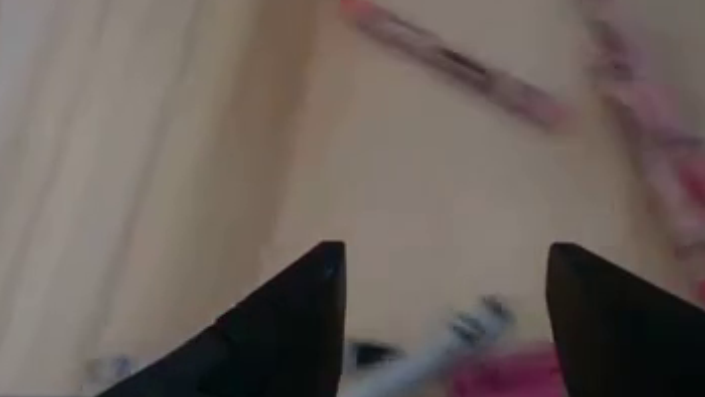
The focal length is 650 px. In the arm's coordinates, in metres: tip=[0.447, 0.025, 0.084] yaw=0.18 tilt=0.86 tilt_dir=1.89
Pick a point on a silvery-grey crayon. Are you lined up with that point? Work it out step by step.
Silvery-grey crayon: pixel (476, 327)
Spot straight below the gripper: (480, 366)
Offset right in the picture ≈ 0.000 m
Offset up in the picture ≈ 0.010 m
Picture right, in the arm's axes = (cos(yaw), sin(yaw)) = (cos(0.18), sin(0.18)) = (0.984, 0.179)
Picture up, in the arm's axes = (-sin(yaw), cos(yaw)) = (-0.179, 0.984)
Move = offset right × picture right + offset up × picture up = 0.000 × (0.984, 0.179) + 0.010 × (-0.179, 0.984) = (-0.002, 0.010) m
New position = tip + move = (0.447, 0.025) + (-0.002, 0.010) = (0.445, 0.035) m
Length of the move = √((-0.002)² + 0.010²) = 0.010 m
Lined up (within 0.02 m)? 0.010 < 0.02, so yes
